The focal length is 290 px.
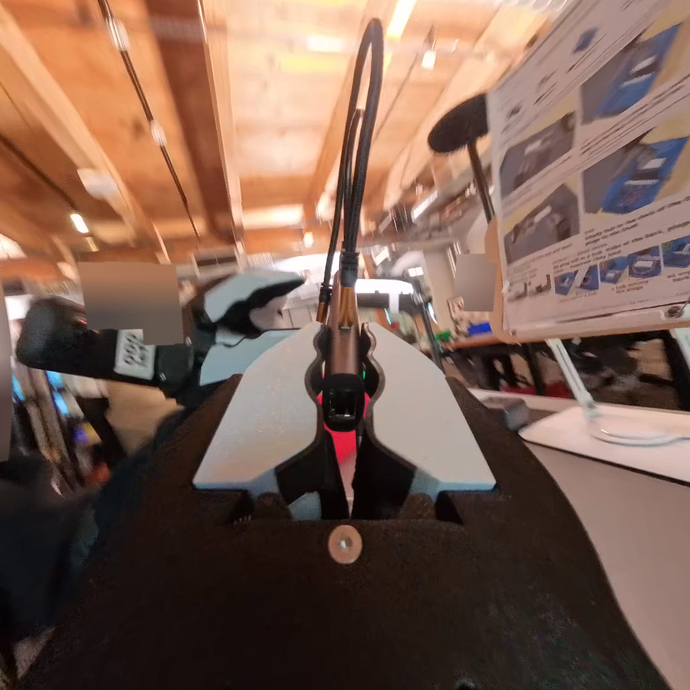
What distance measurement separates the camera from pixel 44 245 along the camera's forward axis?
380.9 centimetres

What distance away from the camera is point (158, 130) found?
2.637 meters

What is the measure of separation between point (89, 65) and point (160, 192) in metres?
1.645

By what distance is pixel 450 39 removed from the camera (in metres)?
2.693

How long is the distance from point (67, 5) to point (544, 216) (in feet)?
10.371

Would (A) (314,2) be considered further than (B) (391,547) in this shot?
Yes

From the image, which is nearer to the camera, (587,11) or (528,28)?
(587,11)

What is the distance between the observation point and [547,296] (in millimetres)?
417

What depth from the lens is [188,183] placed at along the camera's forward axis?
12.138 ft

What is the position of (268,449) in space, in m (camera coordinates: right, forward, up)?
(-0.018, 0.070, -0.025)

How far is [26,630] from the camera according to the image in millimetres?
263

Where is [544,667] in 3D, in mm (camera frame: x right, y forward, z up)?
(26, 38, -42)

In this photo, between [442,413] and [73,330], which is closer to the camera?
[442,413]

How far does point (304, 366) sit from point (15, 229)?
5.227 meters

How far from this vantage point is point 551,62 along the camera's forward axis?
420mm

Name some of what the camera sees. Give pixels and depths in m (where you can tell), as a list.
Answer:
- black lamp disc [459,127]: 1.511 m
- dark grey USB hub [341,358]: 0.114 m
- grey table [616,523]: 0.252 m
- red bin [336,437]
- dark sleeve [74,504]: 0.317 m
- instruction board [597,168]: 0.357 m

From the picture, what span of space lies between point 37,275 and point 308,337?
18.376 ft

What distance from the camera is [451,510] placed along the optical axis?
0.197ft
